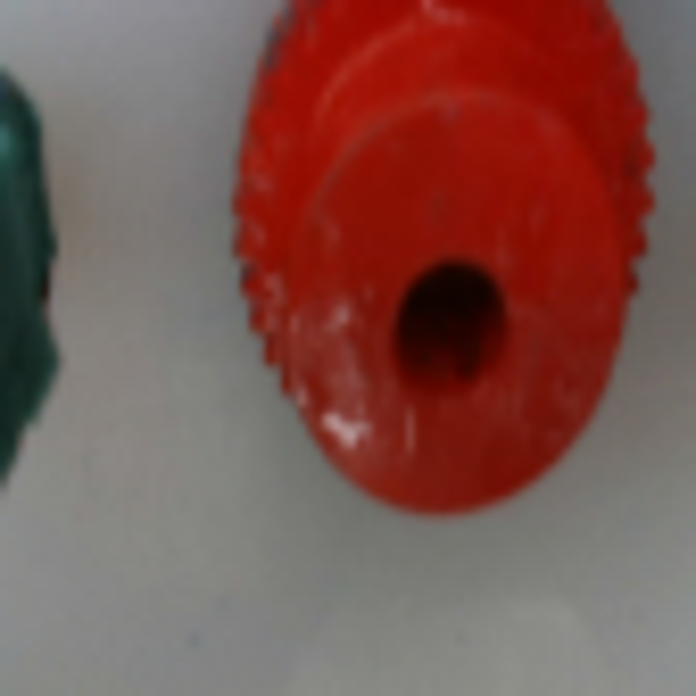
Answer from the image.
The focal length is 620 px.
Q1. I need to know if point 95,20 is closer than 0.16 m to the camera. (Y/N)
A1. N.

